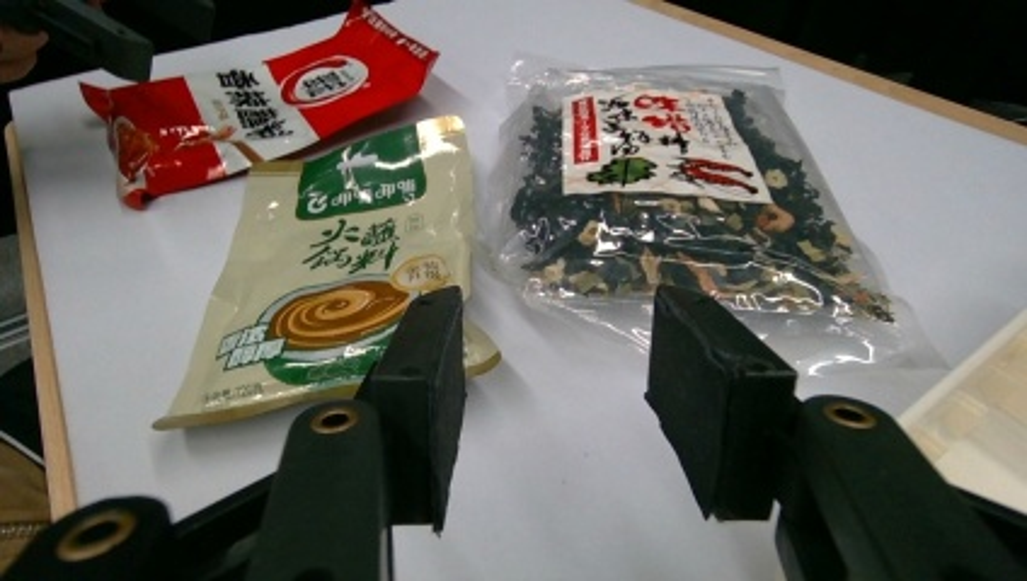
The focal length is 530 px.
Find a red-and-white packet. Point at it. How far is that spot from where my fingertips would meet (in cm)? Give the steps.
Where the fingertips would meet: pixel (554, 321), depth ≈ 11.2 cm
Red-and-white packet: pixel (202, 124), depth ≈ 33.5 cm
Ahead = object depth - fingertip depth = 33.5 - 11.2 = 22.3 cm
Right of the fingertips ≈ -20.8 cm
Down from the fingertips ≈ -11.3 cm
Straight-line distance = sqrt(ahead^2 + right^2 + down^2) = sqrt(22.3^2 + (-20.8)^2 + (-11.3)^2) = 32.5 cm
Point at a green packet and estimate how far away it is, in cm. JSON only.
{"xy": [354, 231], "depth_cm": 27.5}
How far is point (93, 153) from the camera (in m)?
0.34
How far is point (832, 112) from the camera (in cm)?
35.6
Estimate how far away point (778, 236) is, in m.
0.23
